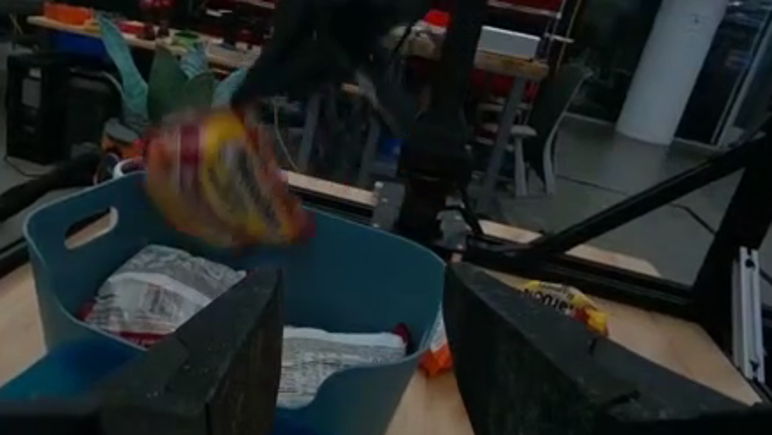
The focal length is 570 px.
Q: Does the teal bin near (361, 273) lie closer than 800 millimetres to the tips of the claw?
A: yes
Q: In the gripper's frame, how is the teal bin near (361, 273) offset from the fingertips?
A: 22 millimetres to the right, 167 millimetres down, 322 millimetres forward
